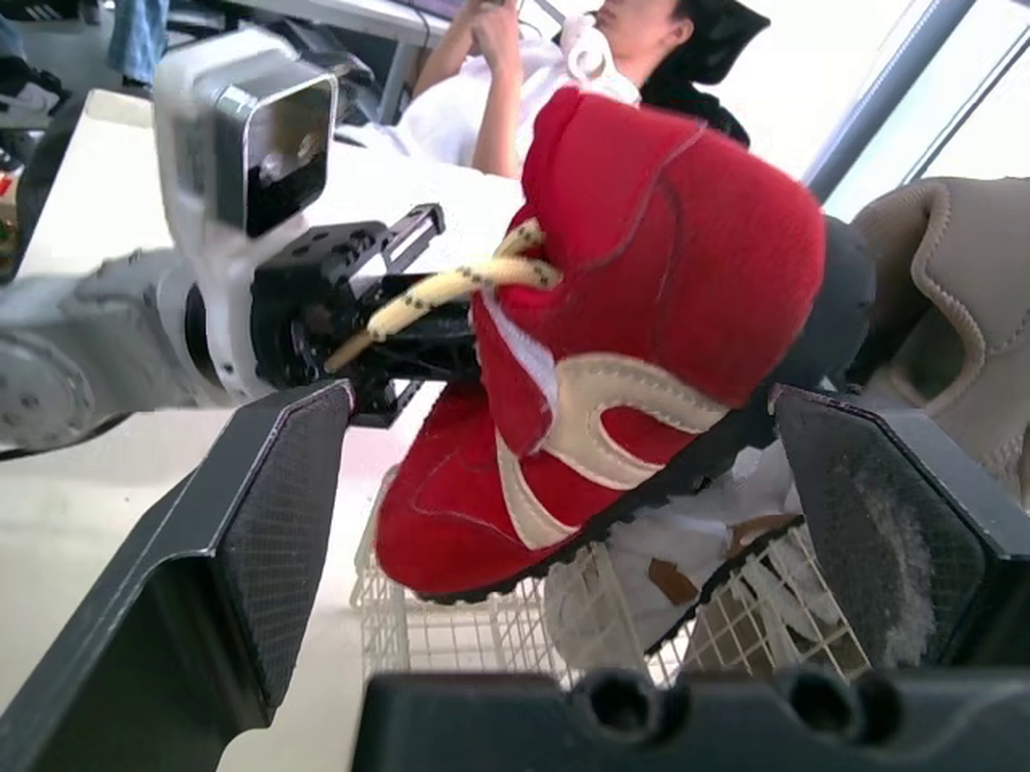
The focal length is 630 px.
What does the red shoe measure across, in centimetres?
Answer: 5.5
